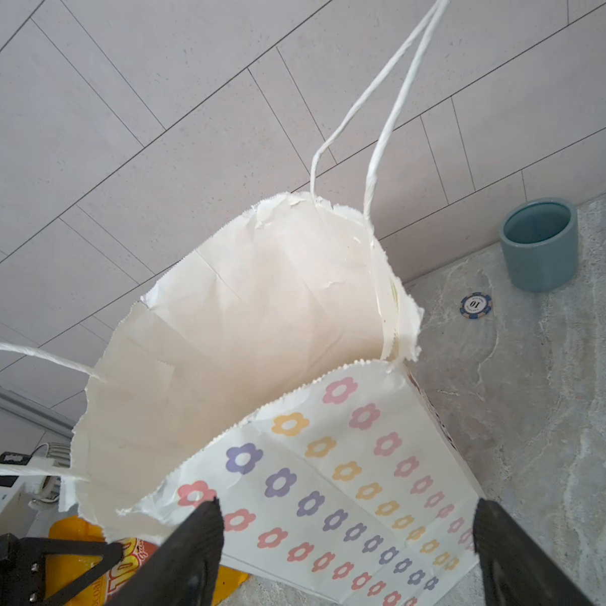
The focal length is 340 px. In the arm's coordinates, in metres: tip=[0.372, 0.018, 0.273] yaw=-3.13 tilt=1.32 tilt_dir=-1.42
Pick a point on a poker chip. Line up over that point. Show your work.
Poker chip: at (475, 306)
Spot straight below the gripper: below the image
Error right in the image ≈ 0.063 m
Error up in the image ≈ 0.299 m
Image right, in the arm's axes = (cos(yaw), sin(yaw)) = (cos(-3.13), sin(-3.13)) = (-1.000, -0.012)
Image up, in the arm's axes = (-sin(yaw), cos(yaw)) = (0.012, -1.000)
Move = error right · image right + error up · image up = 0.063 · (-1.000, -0.012) + 0.299 · (0.012, -1.000) = (-0.059, -0.300) m
Goal = tip + move = (0.372, 0.018) + (-0.059, -0.300) = (0.313, -0.282) m
Distance to move = √((-0.059)² + (-0.300)²) = 0.306 m
Lined up already (within 0.02 m)? 0.306 ≥ 0.02, so no
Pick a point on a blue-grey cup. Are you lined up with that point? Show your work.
Blue-grey cup: at (539, 244)
Spot straight below the gripper: below the image
Error right in the image ≈ 0.141 m
Error up in the image ≈ 0.277 m
Image right, in the arm's axes = (cos(yaw), sin(yaw)) = (cos(-3.13), sin(-3.13)) = (-1.000, -0.012)
Image up, in the arm's axes = (-sin(yaw), cos(yaw)) = (0.012, -1.000)
Move = error right · image right + error up · image up = 0.141 · (-1.000, -0.012) + 0.277 · (0.012, -1.000) = (-0.138, -0.279) m
Goal = tip + move = (0.372, 0.018) + (-0.138, -0.279) = (0.234, -0.261) m
Distance to move = √((-0.138)² + (-0.279)²) = 0.311 m
Lined up (within 0.02 m)? 0.311 ≥ 0.02, so no
